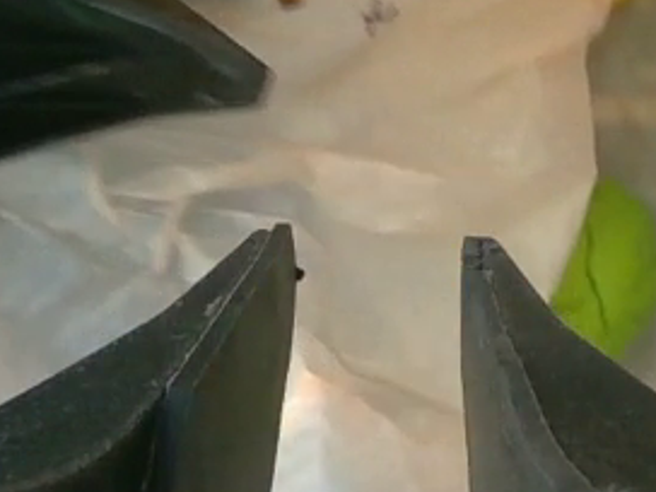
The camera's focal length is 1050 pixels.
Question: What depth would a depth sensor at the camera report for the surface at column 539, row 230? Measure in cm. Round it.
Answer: 29

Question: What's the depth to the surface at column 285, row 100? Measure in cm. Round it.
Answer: 26

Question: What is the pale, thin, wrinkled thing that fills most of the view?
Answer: A crinkled plastic bag or sheet

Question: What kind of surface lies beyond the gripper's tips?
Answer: It is a pale, creased, thin sheet-like material.

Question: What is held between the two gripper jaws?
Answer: Nothing, they are open

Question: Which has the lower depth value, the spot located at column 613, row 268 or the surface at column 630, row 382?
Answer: surface at column 630, row 382

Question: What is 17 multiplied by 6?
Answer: 102

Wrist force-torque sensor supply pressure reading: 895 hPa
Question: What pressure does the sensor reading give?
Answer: 895 hPa

